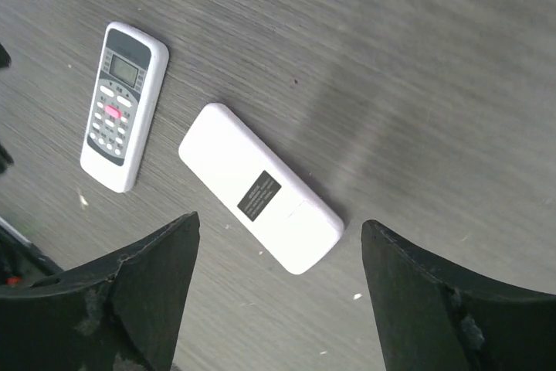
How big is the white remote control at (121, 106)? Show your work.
Real size ≈ 13.3 cm
Endpoints: (102, 183), (140, 31)
Size in pixels = √((140 - 102)² + (183 - 31)²) = 157 px
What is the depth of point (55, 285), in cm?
7.1
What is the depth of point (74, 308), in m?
0.06
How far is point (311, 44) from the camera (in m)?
0.21
